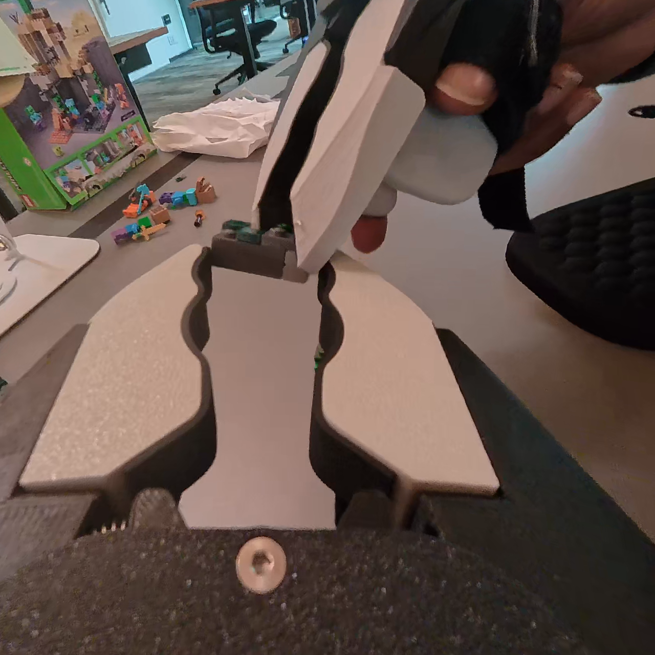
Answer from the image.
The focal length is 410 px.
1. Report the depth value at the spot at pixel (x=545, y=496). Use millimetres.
Its depth is about 70 millimetres.
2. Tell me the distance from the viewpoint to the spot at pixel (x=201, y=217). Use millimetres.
It's roughly 416 millimetres from the lens.
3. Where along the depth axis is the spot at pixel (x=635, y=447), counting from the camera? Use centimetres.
21.2 centimetres.
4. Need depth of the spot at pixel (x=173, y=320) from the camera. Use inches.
3.5 inches from the camera.
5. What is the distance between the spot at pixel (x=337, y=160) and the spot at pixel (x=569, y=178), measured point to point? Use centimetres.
Looks like 34.5 centimetres.
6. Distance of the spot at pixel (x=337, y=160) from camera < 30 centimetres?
Yes.
